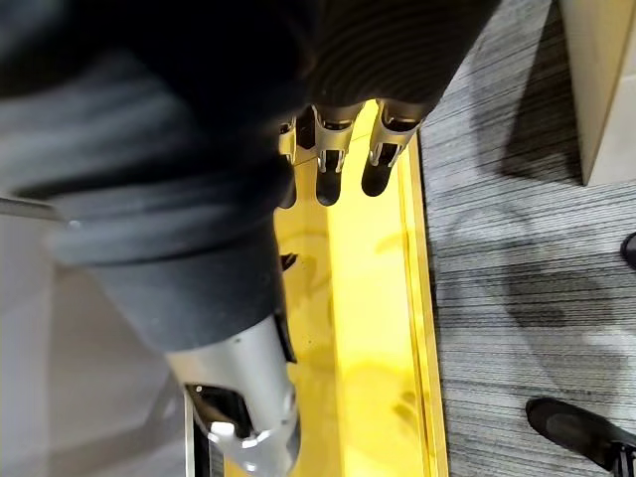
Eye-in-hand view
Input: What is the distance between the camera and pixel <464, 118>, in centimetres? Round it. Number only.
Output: 59
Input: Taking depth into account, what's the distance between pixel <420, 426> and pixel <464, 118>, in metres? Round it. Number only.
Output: 0.55
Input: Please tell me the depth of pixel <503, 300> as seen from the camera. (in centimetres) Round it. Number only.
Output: 52
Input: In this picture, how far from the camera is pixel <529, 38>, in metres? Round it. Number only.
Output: 0.52
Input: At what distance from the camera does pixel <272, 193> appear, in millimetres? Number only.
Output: 67
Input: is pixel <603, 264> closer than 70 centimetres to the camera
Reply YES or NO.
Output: YES
